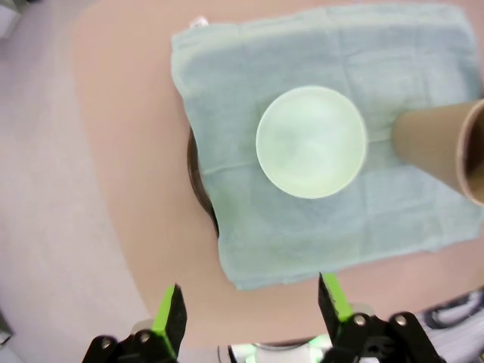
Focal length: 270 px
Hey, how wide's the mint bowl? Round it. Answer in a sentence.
The span of the mint bowl from edge to edge is 12 centimeters.
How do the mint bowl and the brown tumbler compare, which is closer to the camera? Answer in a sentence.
In this photo, of the mint bowl and the brown tumbler, the one closer to the camera is the brown tumbler.
